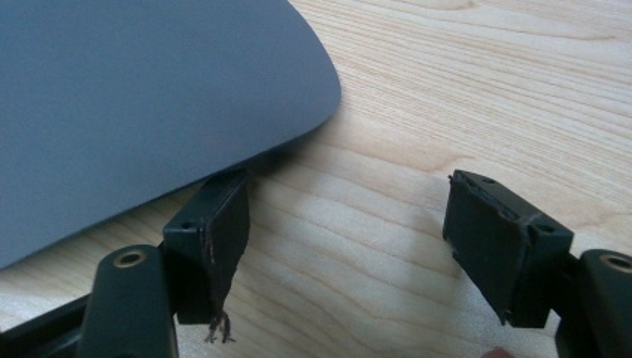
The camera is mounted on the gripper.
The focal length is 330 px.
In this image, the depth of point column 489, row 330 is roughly 9.6 cm.
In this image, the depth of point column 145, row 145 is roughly 11.6 cm.
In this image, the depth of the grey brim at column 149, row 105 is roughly 12.5 cm.
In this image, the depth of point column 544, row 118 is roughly 13.2 cm.
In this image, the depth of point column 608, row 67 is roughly 14.5 cm.
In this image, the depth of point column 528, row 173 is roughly 12.0 cm.
